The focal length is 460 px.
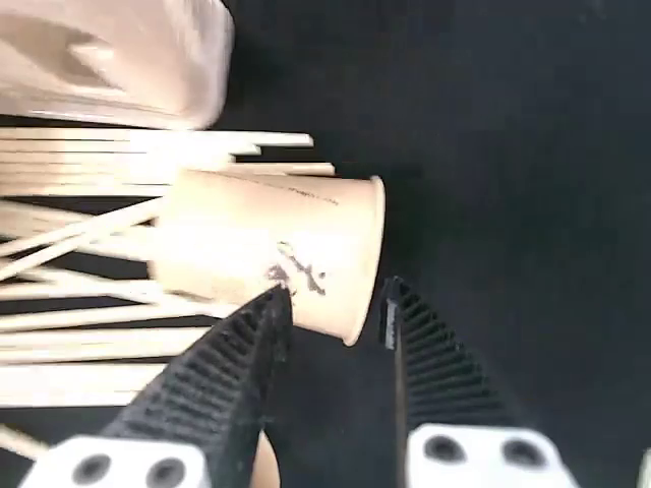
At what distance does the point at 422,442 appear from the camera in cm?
7.8

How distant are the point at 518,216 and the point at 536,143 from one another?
0.040 m

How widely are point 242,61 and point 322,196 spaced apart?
95 mm

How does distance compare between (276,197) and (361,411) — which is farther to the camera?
(361,411)

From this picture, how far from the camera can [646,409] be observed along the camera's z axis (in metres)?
0.261

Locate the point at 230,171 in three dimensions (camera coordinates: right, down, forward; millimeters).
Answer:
(-43, -32, 224)

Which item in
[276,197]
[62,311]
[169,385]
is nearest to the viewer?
[169,385]

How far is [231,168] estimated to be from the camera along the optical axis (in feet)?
0.757

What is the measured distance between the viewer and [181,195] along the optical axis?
18.5cm

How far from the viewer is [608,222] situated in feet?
0.832

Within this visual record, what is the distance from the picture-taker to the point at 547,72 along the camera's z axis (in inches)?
9.71

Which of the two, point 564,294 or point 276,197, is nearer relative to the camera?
point 276,197

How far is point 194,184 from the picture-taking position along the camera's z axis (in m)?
0.188

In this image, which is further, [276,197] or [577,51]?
[577,51]

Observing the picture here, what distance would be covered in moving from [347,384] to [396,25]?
0.189 metres

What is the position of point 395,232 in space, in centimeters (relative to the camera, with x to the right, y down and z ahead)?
(4.0, -0.3, 24.4)

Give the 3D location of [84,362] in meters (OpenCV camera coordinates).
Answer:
(-0.118, 0.063, 0.233)

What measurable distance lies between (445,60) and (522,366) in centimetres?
17.0

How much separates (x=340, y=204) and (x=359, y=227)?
12 mm

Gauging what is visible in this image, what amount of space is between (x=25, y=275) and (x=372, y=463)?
0.665 ft

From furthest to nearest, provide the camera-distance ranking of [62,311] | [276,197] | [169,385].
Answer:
1. [62,311]
2. [276,197]
3. [169,385]

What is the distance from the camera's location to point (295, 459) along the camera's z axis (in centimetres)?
24.6

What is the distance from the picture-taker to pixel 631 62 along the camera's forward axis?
25.0 centimetres
